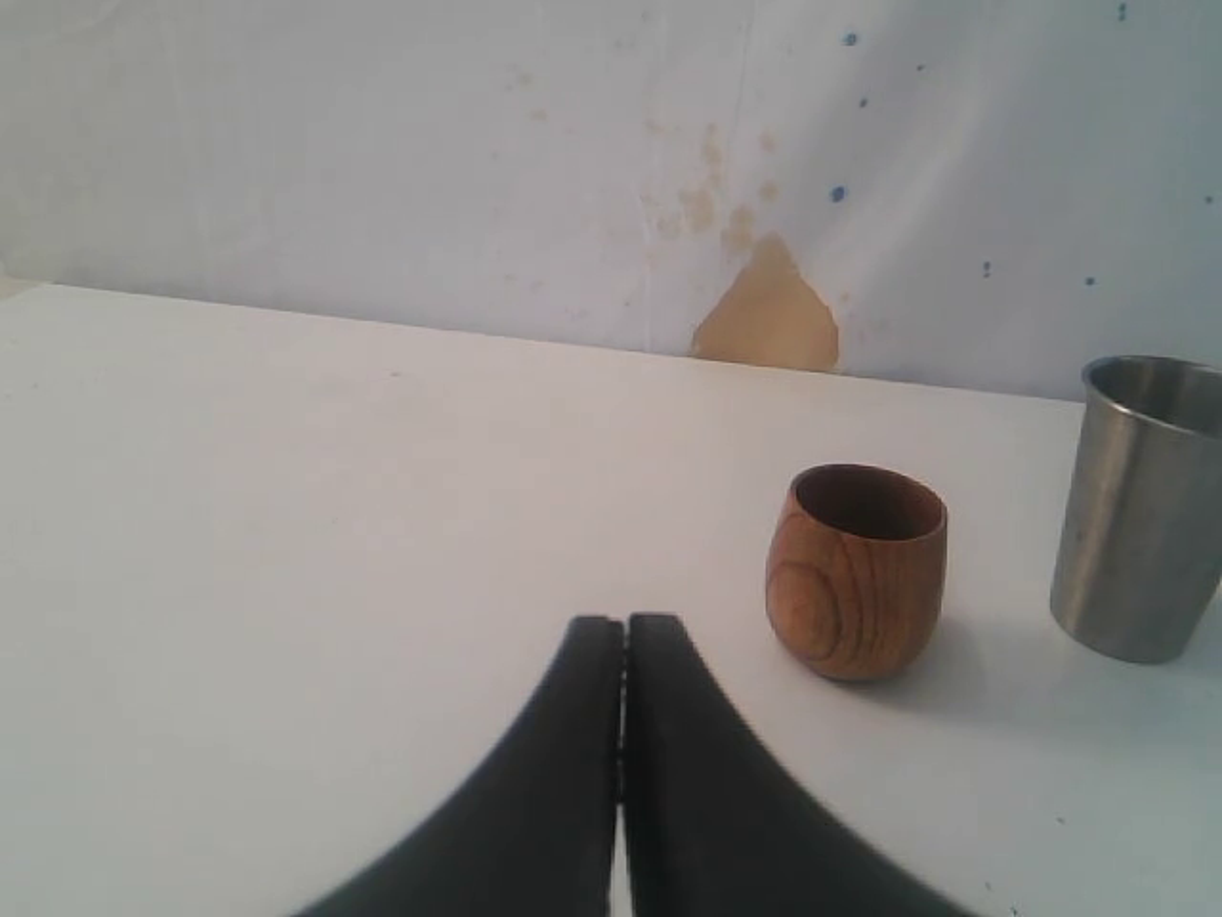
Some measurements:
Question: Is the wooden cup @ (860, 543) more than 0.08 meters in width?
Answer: No

